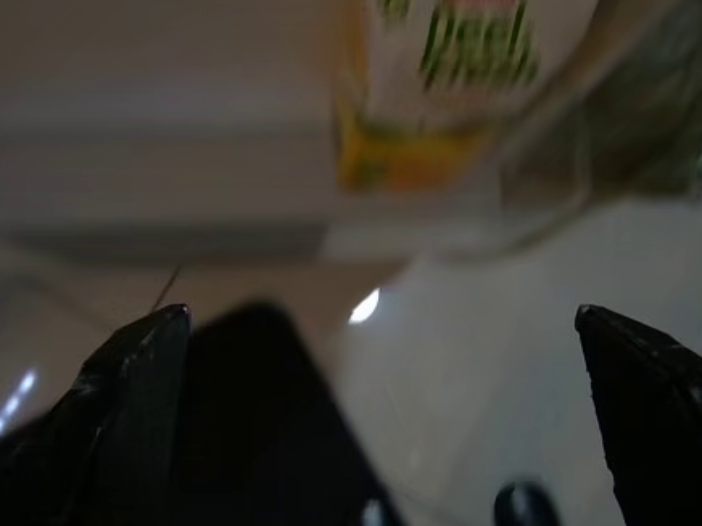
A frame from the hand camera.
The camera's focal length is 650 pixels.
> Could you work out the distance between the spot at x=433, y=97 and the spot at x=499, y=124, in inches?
1.9 inches
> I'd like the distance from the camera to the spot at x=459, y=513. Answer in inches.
26.3 inches
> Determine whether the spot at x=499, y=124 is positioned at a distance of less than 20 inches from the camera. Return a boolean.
true
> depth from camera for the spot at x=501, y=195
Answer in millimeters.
373 millimeters
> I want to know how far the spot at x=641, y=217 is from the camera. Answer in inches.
30.7 inches
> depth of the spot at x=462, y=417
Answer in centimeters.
68.8 centimeters
